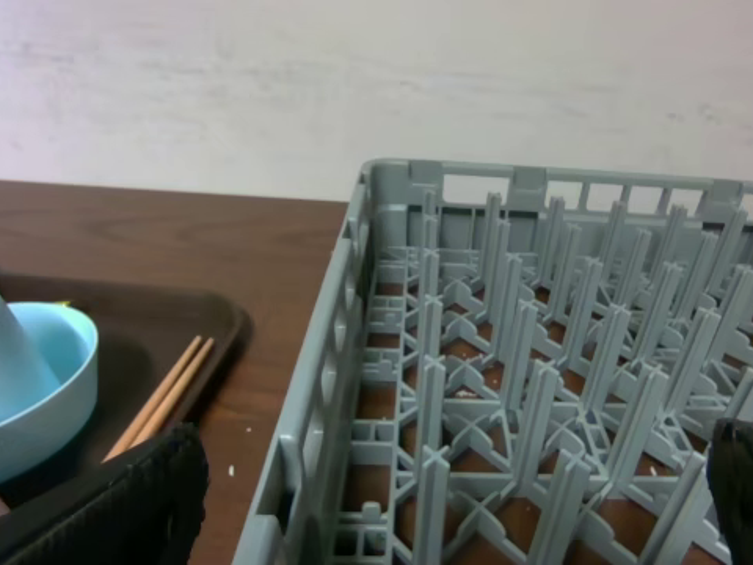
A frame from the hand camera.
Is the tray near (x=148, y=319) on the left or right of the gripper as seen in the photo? left
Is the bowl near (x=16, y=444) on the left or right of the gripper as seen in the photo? left
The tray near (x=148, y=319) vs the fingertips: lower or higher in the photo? higher
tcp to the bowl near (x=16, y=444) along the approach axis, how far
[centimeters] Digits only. 12.2
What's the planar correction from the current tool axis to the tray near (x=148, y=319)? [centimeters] 22.9 left, 11.6 down
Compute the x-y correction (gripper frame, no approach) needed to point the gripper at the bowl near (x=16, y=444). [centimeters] 21.6 left, 10.9 down
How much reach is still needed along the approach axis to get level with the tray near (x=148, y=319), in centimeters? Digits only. 26.5
